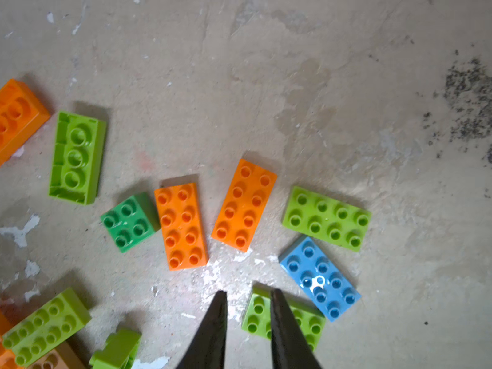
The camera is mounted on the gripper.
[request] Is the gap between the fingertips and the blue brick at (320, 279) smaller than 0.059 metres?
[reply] nope
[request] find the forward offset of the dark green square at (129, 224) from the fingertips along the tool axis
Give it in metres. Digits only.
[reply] 0.065
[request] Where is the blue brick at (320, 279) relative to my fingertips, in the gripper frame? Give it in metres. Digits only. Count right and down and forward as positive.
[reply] (0.058, 0.052, 0.056)
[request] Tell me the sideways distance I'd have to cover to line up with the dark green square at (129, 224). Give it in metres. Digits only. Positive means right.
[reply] -0.091
